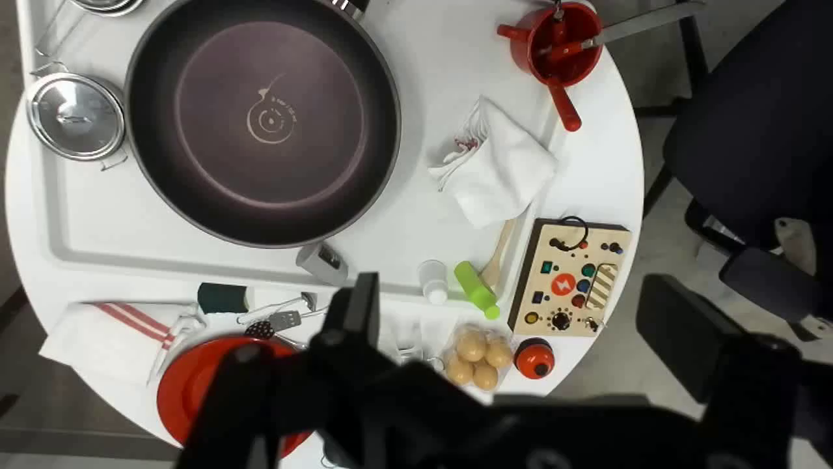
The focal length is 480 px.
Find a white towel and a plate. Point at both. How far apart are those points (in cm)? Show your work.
White towel: at (496, 173), depth ≈ 62.6 cm
Plate: at (192, 370), depth ≈ 73.3 cm
Offset in the image plane ≈ 53.3 cm
Depth offset = 73.3 − 62.6 = 10.7 cm
Straight-line distance = √(offset in the image plane² + depth offset²) = √(53.3² + 10.7²) = 54.4 cm
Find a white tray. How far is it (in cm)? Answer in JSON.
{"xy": [111, 228], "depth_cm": 64.4}
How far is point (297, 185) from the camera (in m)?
0.65
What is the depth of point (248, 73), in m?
0.59
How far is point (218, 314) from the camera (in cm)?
71.2
